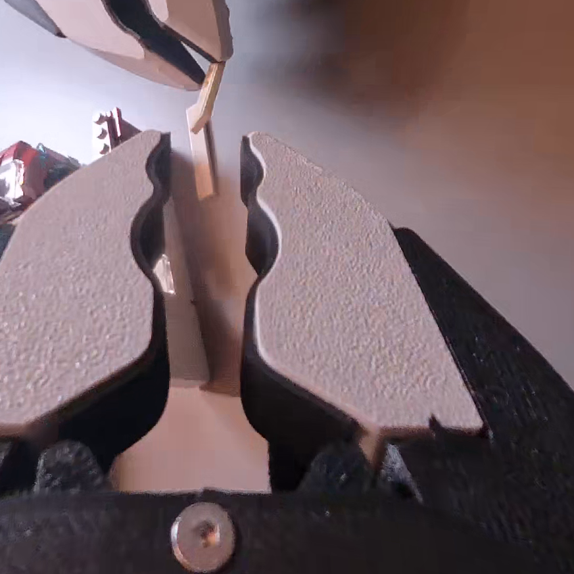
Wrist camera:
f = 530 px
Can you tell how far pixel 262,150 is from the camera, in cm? 11.3 cm
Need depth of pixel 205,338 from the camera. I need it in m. 0.210 m
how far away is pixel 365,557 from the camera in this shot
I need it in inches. 2.2 in
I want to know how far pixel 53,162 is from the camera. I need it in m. 0.240 m
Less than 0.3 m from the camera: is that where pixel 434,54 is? Yes
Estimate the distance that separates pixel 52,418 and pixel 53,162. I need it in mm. 211 mm
